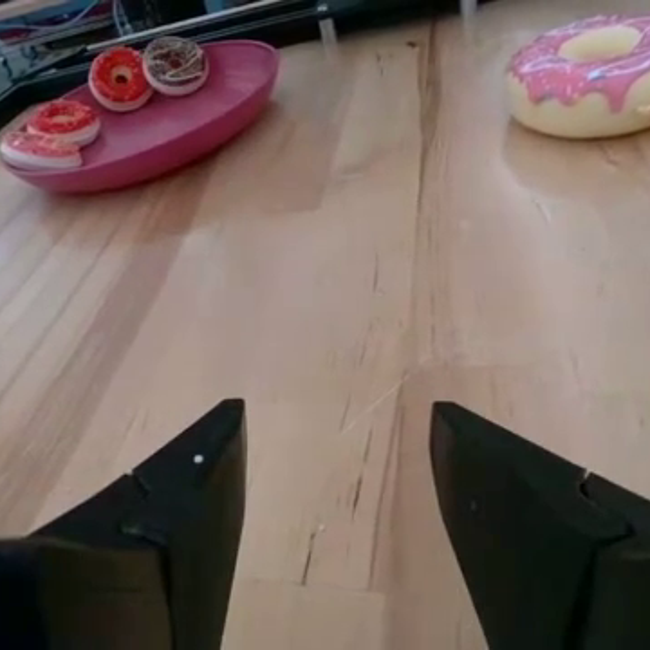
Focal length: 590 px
Q: The donut at [602, 74] — how much sideways and how much up or down to line up, in centimeters?
A: Right: 12.0cm / up: 7.3cm
